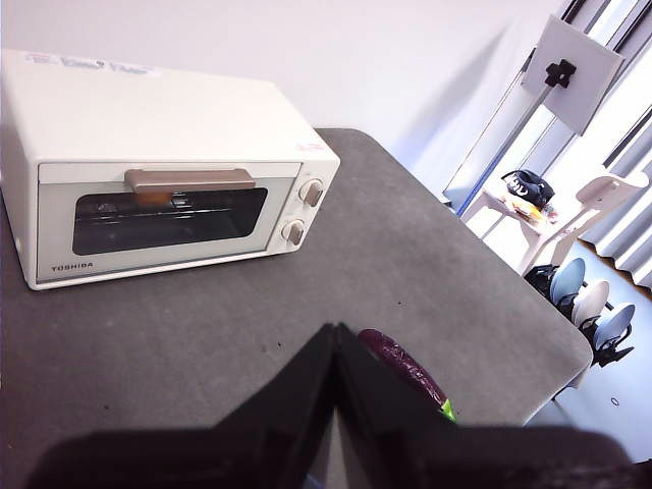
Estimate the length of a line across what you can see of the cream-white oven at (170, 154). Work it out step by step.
Physical size ~ 25.6 cm
Endpoints: (170, 70), (170, 269)
Apparent size = 269 - 70 = 199 px
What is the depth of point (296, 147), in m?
0.59
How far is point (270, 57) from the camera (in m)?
0.96
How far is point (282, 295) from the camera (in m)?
0.68
